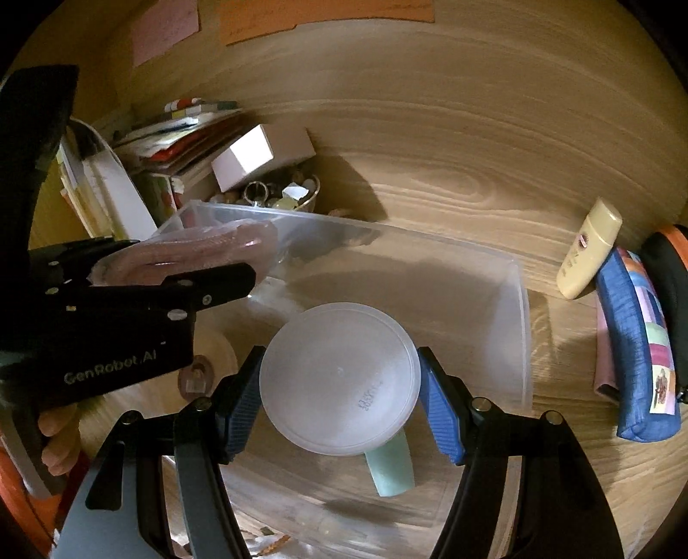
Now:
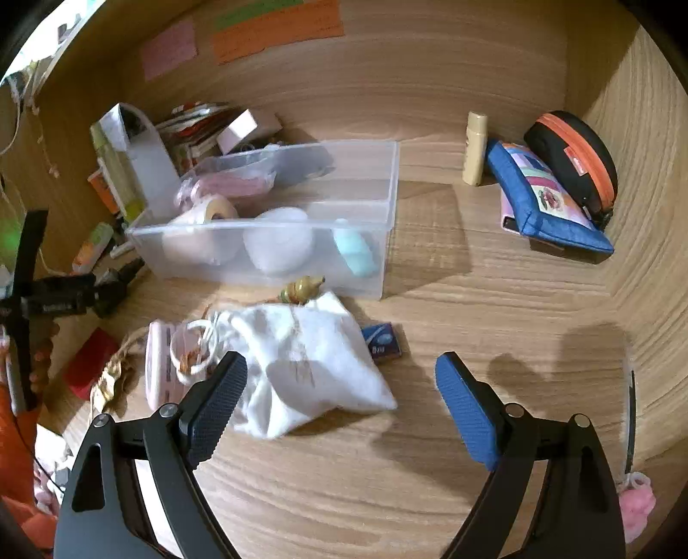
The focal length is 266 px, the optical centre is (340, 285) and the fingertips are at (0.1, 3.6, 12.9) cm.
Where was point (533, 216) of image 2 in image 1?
[641, 424]
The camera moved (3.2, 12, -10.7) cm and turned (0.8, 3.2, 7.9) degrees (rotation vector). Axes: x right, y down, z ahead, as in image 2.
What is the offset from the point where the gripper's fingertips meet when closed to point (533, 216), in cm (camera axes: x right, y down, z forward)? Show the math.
Same point in image 1: (641, 424)
Lens distortion: too large to triangulate
Estimated depth ≈ 17.8 cm
Right of the camera ≈ 16.6 cm
Down from the camera ≈ -5.9 cm
From the fingertips = (right, down, depth) - fingertips = (16.6, -5.9, 17.8) - (0.1, 3.6, 12.9) = (16.5, -9.5, 4.9) cm
Is that point where the fingertips would close? no
